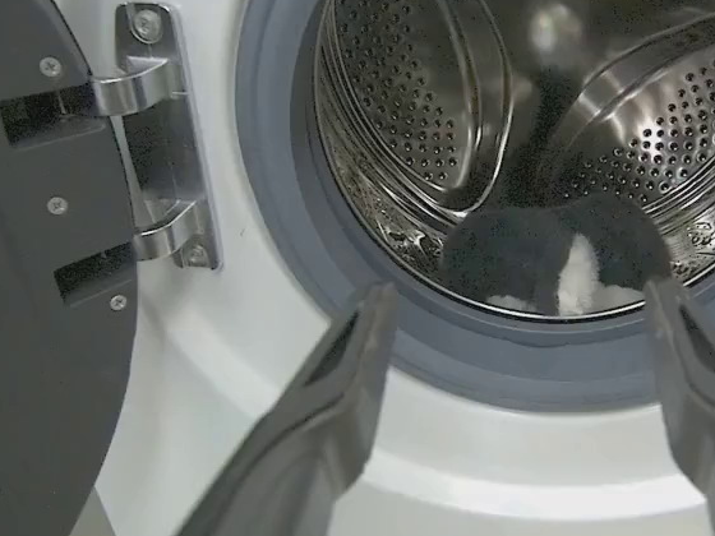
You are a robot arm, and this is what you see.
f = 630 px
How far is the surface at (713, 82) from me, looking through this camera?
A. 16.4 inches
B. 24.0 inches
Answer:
B.
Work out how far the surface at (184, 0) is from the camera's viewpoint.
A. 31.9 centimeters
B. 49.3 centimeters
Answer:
A.
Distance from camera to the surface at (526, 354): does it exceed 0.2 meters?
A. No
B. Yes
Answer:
B.
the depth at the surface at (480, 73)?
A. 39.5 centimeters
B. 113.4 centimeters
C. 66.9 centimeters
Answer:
C.
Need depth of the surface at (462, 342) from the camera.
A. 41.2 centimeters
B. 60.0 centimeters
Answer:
A.
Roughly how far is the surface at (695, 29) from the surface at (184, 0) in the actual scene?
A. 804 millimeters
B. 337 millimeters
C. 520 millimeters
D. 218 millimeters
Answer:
C.
